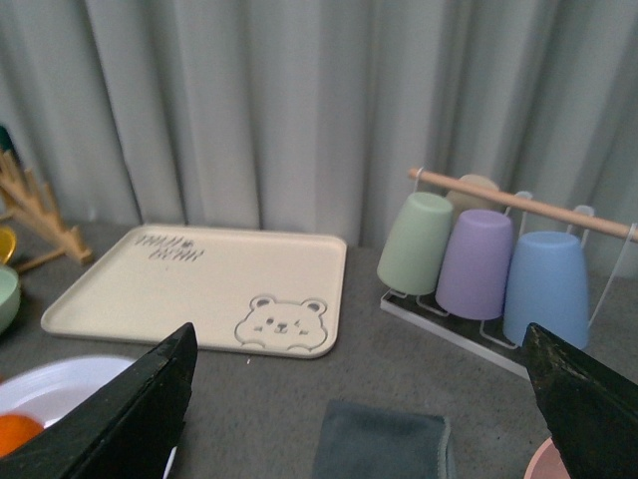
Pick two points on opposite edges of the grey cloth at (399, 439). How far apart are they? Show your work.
Physical size ~ 11.6 cm
Endpoints: (320, 439), (450, 439)
Size in pixels = 450 - 320 = 130 px
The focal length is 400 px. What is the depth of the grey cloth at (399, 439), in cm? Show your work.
Depth = focal length * physical size / size in pixels = 400 * 11.6 / 130 = 35.7 cm
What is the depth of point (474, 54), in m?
0.56
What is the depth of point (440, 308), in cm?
50.0
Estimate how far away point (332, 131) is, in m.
0.60
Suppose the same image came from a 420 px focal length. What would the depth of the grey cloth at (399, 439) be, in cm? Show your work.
Depth = focal length * physical size / size in pixels = 420 * 11.6 / 130 = 37.5 cm
